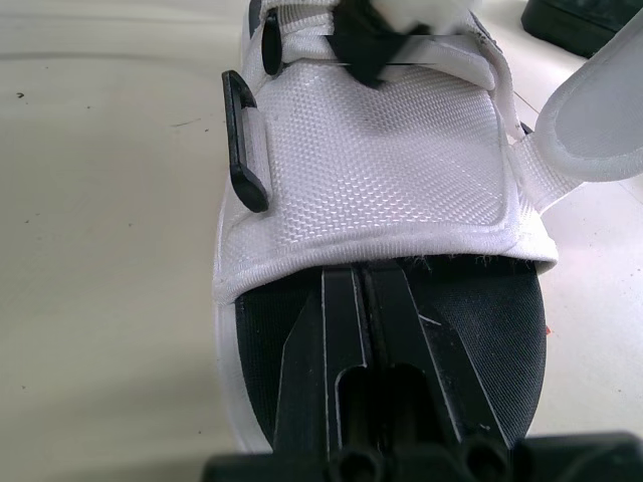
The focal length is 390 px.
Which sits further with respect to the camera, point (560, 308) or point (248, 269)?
point (560, 308)

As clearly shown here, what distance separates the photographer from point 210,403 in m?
0.10

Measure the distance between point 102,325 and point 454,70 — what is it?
13.0 cm

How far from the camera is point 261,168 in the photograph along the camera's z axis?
0.10 m

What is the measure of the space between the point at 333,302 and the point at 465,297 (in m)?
0.05

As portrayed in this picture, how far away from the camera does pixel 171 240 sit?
131mm

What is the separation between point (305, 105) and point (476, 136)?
2.14 inches

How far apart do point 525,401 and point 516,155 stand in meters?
0.07

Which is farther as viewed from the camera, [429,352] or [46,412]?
[46,412]

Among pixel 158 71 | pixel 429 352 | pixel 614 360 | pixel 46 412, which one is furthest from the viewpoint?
pixel 158 71

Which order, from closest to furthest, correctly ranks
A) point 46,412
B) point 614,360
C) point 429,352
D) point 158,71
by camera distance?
1. point 429,352
2. point 46,412
3. point 614,360
4. point 158,71

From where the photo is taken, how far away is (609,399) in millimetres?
125

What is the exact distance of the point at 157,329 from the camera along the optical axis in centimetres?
11.1

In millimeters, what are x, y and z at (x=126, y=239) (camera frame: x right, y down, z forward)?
(-65, -1, 128)

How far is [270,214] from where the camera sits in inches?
3.93

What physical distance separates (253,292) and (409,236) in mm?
40

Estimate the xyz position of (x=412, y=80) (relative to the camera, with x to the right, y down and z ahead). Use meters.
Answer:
(0.027, -0.049, 0.118)

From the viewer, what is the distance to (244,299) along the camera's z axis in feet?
0.32

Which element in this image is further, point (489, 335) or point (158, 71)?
point (158, 71)

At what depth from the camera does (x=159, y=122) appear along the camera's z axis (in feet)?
0.56

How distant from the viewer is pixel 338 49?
0.11 m

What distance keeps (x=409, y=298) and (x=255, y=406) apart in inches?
1.72

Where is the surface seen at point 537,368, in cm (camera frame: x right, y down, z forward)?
(5.7, 3.3, 10.2)
